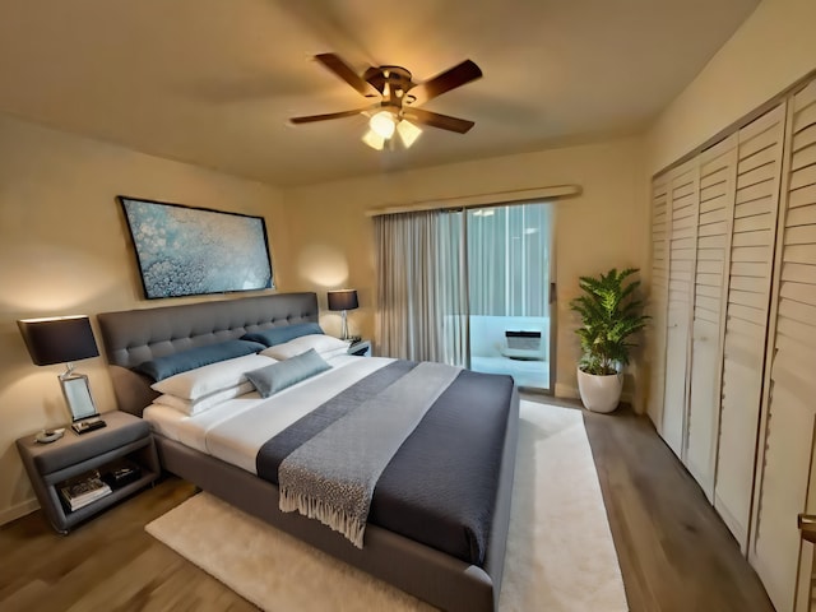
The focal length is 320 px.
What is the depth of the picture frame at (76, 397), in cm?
219.1
